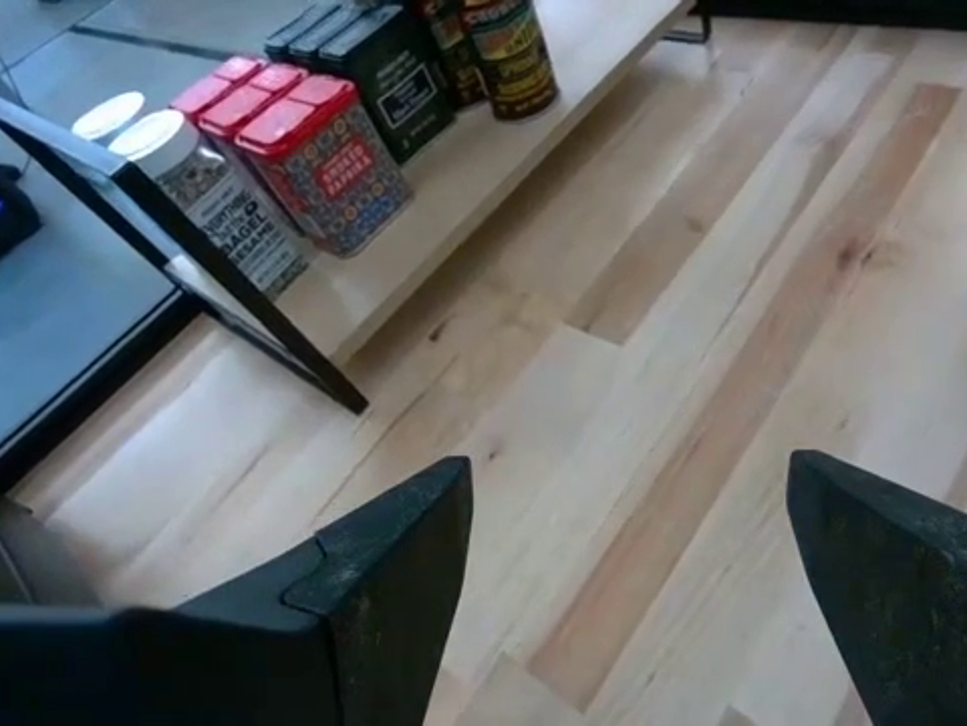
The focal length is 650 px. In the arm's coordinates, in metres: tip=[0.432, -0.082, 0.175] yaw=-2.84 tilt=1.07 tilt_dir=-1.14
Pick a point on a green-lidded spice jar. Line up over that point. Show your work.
Green-lidded spice jar: at (510, 87)
Spot straight below the gripper: (707, 722)
Offset right in the picture ≈ -0.068 m
Offset up in the picture ≈ 0.356 m
Picture right, in the arm's axes = (cos(yaw), sin(yaw)) = (cos(-2.84), sin(-2.84)) = (-0.955, -0.297)
Picture up, in the arm's axes = (-sin(yaw), cos(yaw)) = (0.297, -0.955)
Move = offset right × picture right + offset up × picture up = -0.068 × (-0.955, -0.297) + 0.356 × (0.297, -0.955) = (0.171, -0.320) m
Goal = tip + move = (0.432, -0.082) + (0.171, -0.320) = (0.603, -0.402) m
Distance to move = √(0.171² + (-0.320)²) = 0.363 m
Already lined up (within 0.02 m)? 0.363 ≥ 0.02, so no
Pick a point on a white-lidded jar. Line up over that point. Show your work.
White-lidded jar: at (228, 208)
Spot straight below the gripper: (707, 722)
Offset right in the picture ≈ -0.216 m
Offset up in the picture ≈ 0.241 m
Picture right, in the arm's axes = (cos(yaw), sin(yaw)) = (cos(-2.84), sin(-2.84)) = (-0.955, -0.297)
Picture up, in the arm's axes = (-sin(yaw), cos(yaw)) = (0.297, -0.955)
Move = offset right × picture right + offset up × picture up = -0.216 × (-0.955, -0.297) + 0.241 × (0.297, -0.955) = (0.278, -0.166) m
Goal = tip + move = (0.432, -0.082) + (0.278, -0.166) = (0.710, -0.248) m
Distance to move = √(0.278² + (-0.166)²) = 0.324 m
Already lined up (within 0.02 m)? 0.324 ≥ 0.02, so no
